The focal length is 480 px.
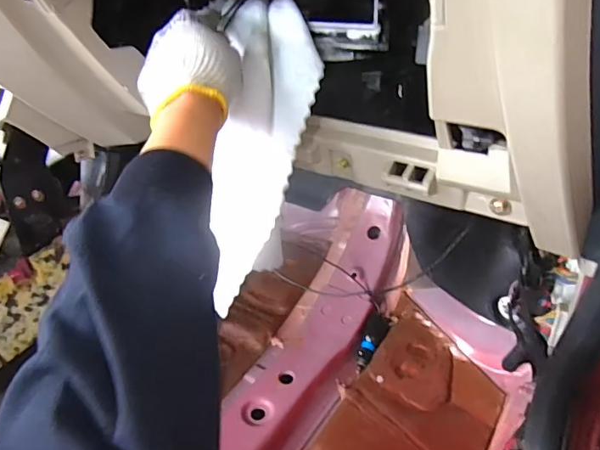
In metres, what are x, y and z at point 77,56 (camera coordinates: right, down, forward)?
(-0.244, -0.185, 0.499)

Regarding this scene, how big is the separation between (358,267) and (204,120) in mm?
529

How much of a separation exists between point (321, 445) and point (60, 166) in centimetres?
54.8

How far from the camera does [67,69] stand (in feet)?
1.69

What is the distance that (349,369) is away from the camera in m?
0.75

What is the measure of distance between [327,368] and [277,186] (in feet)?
1.19

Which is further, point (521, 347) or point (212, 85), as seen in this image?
point (521, 347)

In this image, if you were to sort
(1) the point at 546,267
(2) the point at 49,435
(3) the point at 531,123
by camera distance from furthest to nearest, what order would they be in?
(1) the point at 546,267 → (3) the point at 531,123 → (2) the point at 49,435

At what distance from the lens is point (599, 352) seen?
40.4 centimetres

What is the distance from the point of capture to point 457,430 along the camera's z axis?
25.98 inches

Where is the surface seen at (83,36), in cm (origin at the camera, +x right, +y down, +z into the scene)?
(-22.9, -19.9, 47.9)

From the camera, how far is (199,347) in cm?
26.3

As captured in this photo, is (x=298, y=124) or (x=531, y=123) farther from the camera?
(x=298, y=124)

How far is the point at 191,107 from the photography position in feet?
1.22

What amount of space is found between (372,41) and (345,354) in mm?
479

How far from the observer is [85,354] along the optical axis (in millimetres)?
225

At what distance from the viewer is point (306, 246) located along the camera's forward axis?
0.93 m

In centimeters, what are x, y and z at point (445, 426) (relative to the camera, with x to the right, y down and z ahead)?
(18.6, 25.9, 66.4)

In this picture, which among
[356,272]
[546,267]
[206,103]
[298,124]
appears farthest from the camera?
[356,272]

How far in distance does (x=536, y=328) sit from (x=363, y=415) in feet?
0.87

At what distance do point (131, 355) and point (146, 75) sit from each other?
0.31 m

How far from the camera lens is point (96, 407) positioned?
0.21 m
